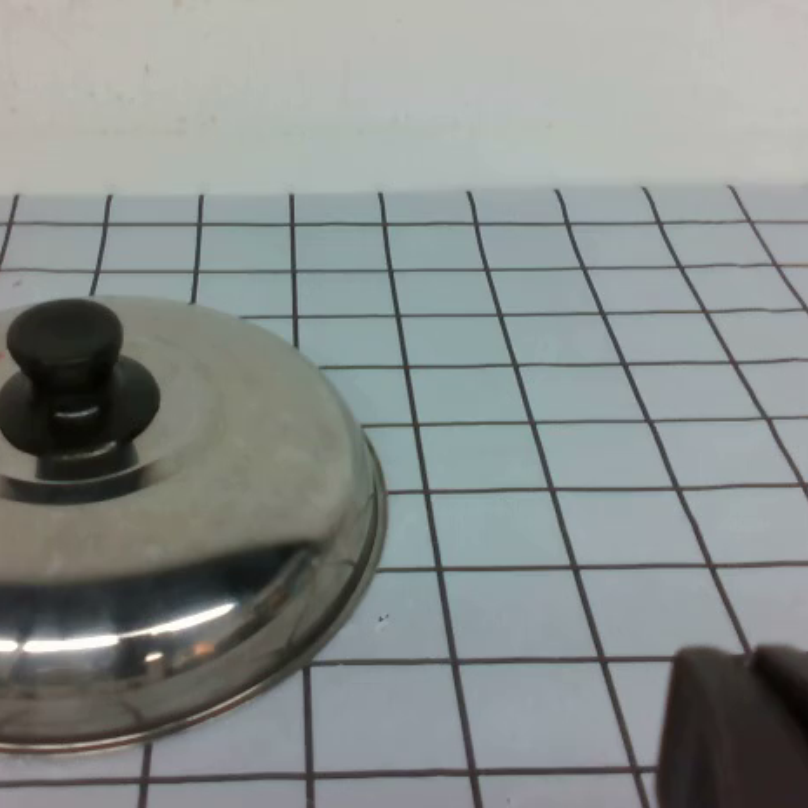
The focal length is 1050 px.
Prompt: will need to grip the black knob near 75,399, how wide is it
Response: 2 in

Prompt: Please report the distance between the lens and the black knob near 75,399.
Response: 14 in

